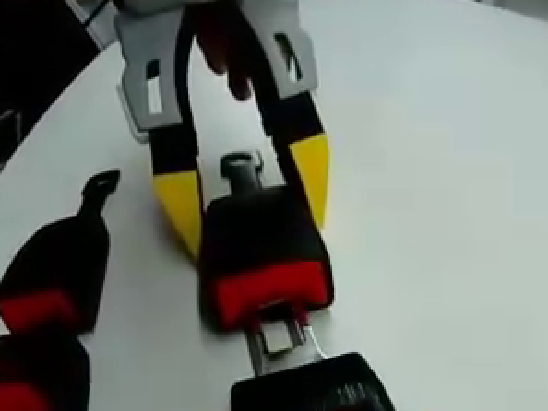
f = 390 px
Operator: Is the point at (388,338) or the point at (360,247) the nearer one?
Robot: The point at (388,338) is in front.
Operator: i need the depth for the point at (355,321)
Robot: 16.0 centimeters from the camera.
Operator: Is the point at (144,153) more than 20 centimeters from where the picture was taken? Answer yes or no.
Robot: Yes
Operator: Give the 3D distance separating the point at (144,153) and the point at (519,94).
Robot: Roughly 38.6 centimeters in a straight line.
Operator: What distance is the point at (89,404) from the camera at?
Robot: The depth is 14.2 centimeters.
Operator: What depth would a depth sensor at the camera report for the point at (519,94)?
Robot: Close to 35.5 centimeters.
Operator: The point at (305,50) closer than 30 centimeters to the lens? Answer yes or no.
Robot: Yes
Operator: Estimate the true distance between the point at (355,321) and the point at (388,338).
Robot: roughly 1.7 centimeters
